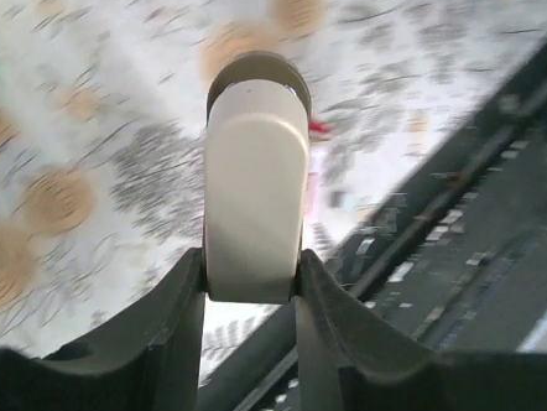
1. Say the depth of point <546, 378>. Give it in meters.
Roughly 0.034 m from the viewpoint.
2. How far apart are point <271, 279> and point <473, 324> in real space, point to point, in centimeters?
About 24.6 cm.
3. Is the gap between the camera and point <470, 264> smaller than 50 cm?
Yes
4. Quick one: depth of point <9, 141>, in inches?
Depth: 7.7 in.
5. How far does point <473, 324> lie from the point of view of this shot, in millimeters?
It's roughly 316 mm from the lens.
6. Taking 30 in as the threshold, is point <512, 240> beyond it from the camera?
No
